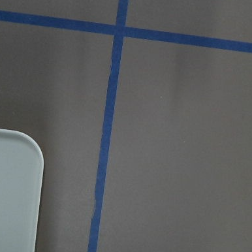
How far is the point at column 202, row 224 from where the picture was taken, in inches?

Around 13.9 inches.

How far do you reckon the point at column 134, row 30 is from the point at column 4, row 85, in inches?

Around 5.9 inches.

camera to the point at column 10, row 142 distance pls
(in inches)

Around 12.5 inches.

Distance of the point at column 19, row 197 from the lens, in inches?

Around 12.8 inches.

From this vantage point, how far off is the point at column 134, row 30, in inches?

Around 12.6 inches.

Camera-to-point at column 38, row 65 range, in inches?

Around 12.4 inches.

Depth of the point at column 4, row 85 from the viewer, in inches?

Around 12.4 inches.

